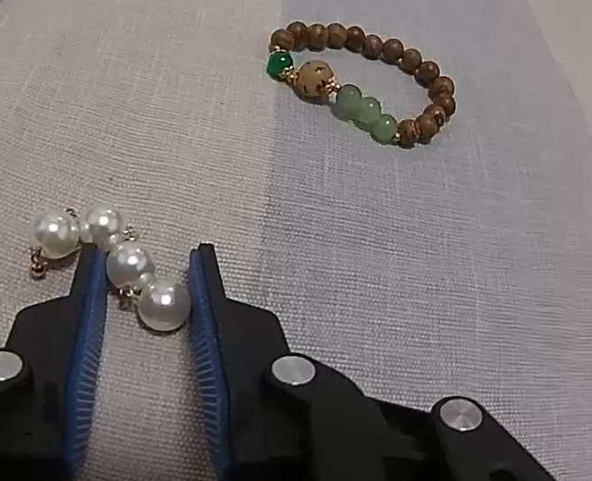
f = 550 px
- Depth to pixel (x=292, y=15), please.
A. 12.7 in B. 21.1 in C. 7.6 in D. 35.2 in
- C.
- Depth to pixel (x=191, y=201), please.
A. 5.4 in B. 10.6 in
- A.
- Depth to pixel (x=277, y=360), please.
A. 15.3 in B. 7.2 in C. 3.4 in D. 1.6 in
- C.
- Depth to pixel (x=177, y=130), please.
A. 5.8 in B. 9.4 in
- A.
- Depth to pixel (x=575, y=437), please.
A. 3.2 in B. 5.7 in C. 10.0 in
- B.
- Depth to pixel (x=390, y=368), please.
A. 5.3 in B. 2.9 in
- A.
